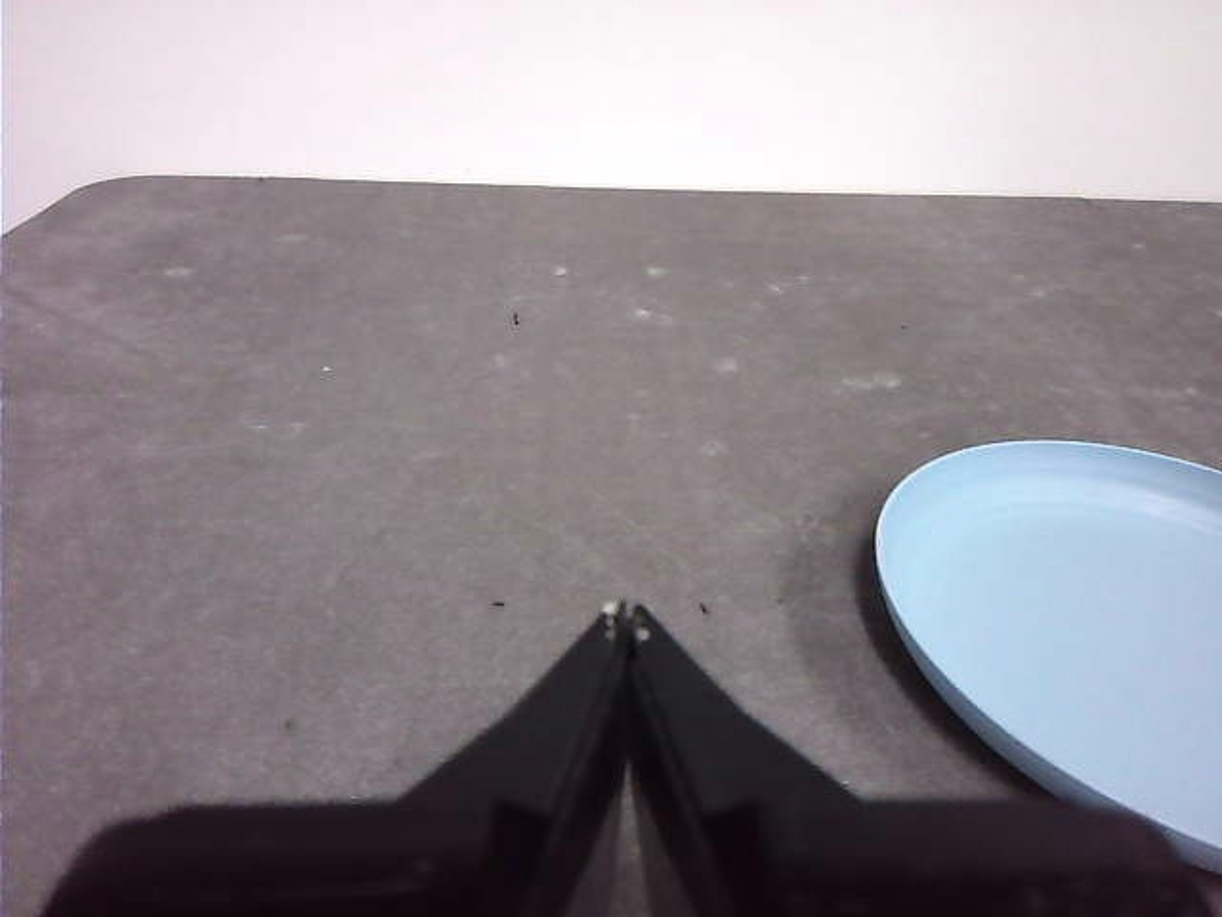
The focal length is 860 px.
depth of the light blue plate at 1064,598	315 millimetres
